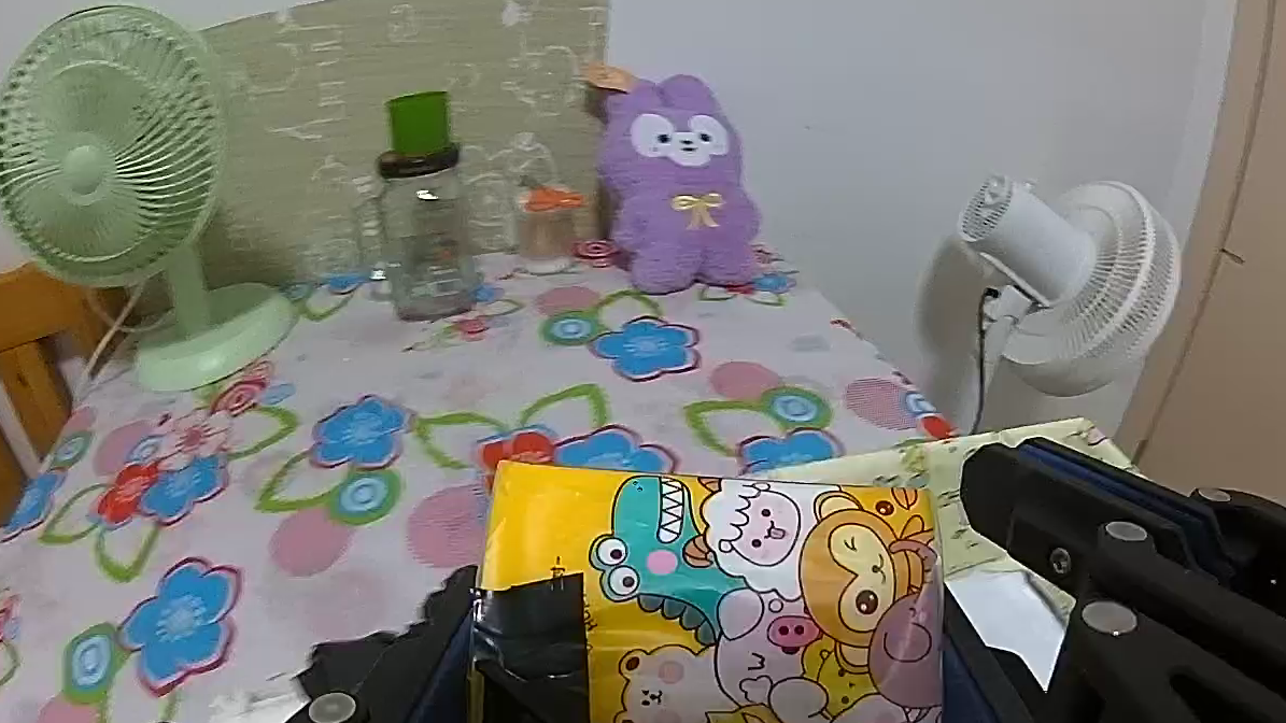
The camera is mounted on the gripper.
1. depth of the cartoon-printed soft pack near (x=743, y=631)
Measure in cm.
Estimated at 9.6 cm.
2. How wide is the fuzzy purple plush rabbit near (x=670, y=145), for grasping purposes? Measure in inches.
That'd be about 4.6 in.
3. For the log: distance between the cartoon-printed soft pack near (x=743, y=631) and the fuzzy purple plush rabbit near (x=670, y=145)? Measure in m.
I'd say 0.540 m.
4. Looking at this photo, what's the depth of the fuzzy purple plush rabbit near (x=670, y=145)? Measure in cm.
56.4 cm.
